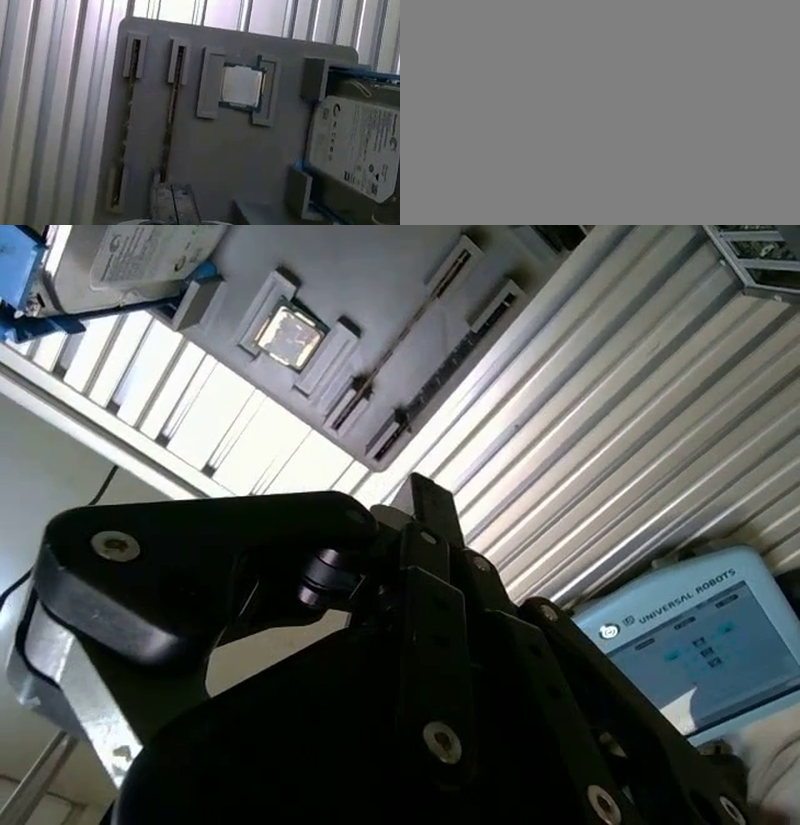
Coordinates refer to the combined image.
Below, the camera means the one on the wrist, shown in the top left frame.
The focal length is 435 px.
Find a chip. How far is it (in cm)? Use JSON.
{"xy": [240, 87], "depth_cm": 35.7}
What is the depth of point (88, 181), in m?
0.371
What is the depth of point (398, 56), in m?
0.377
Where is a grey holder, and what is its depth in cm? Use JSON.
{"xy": [227, 162], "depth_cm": 36.7}
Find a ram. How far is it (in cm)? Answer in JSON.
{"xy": [171, 118], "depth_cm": 36.1}
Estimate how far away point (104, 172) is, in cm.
36.7
